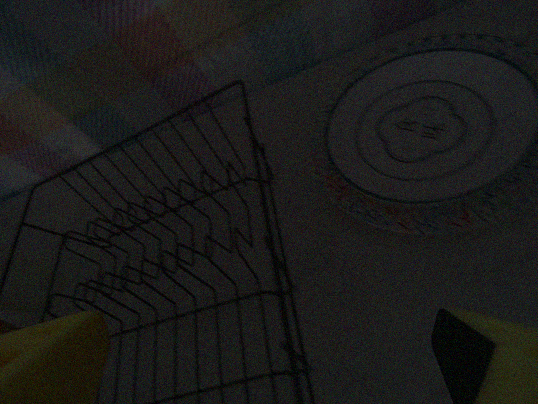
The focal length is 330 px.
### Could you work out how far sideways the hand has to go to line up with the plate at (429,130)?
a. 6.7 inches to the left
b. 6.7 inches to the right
b.

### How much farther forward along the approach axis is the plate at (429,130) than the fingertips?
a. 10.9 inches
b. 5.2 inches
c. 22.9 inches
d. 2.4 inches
a.

